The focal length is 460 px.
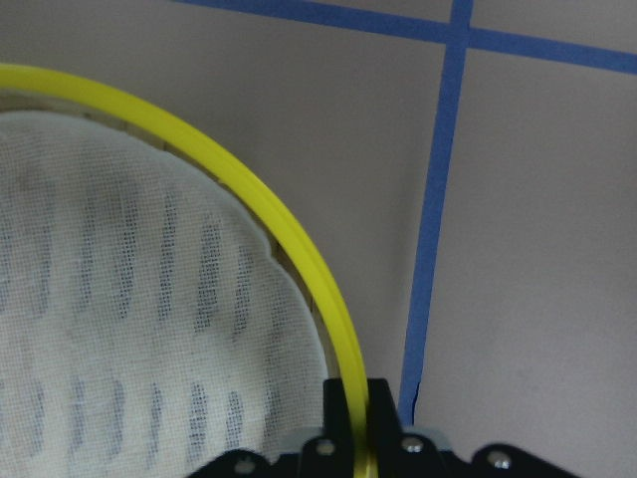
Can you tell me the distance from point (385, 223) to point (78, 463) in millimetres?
159

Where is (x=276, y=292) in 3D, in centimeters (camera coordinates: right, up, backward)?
(-1.7, -2.0, -16.3)

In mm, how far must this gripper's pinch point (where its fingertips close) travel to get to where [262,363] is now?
37

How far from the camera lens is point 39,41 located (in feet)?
0.700

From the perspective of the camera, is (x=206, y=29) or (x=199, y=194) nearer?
(x=199, y=194)

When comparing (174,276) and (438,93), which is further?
(438,93)

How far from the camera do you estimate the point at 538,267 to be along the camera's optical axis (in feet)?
0.735

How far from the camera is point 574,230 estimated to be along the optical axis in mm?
224

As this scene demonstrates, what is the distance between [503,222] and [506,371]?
7.3 cm

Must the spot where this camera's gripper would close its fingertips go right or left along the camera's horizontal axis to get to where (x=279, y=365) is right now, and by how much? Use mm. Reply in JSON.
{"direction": "left", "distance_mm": 27}

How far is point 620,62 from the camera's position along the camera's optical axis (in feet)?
0.724

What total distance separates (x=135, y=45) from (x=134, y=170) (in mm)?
90

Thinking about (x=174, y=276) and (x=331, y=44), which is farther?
(x=331, y=44)

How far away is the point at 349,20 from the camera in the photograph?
0.710 feet

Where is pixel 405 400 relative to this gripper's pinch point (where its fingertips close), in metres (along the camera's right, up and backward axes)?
(0.029, -0.021, -0.066)

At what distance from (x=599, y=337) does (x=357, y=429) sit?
0.153 m

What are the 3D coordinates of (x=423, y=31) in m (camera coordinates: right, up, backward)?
(0.047, 0.097, -0.218)

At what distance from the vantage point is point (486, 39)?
219 mm

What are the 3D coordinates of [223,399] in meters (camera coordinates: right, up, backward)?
(-0.037, -0.061, -0.170)

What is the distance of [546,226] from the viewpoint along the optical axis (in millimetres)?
223

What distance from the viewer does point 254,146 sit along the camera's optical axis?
0.715 ft

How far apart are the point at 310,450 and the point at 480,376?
140 mm

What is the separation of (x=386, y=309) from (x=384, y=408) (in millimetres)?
90

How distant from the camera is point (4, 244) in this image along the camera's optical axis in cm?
16.2

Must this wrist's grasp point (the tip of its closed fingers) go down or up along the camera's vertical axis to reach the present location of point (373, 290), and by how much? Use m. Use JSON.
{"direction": "up", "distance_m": 0.034}
